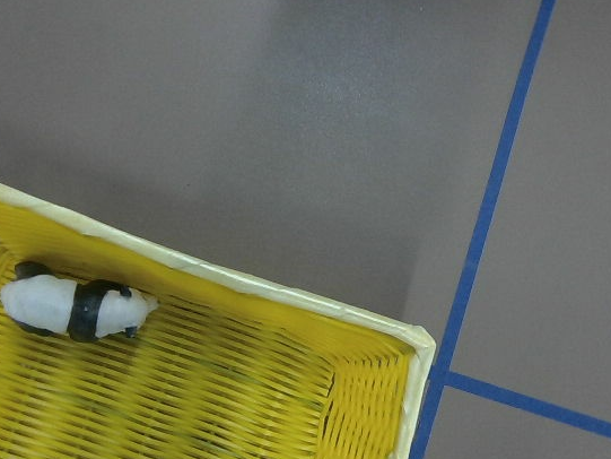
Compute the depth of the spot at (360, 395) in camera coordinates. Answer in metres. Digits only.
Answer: 0.301
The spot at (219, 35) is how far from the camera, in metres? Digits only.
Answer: 0.365
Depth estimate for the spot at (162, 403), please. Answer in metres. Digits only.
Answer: 0.319
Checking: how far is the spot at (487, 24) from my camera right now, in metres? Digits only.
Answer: 0.387
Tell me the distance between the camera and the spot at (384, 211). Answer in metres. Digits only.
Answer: 0.361
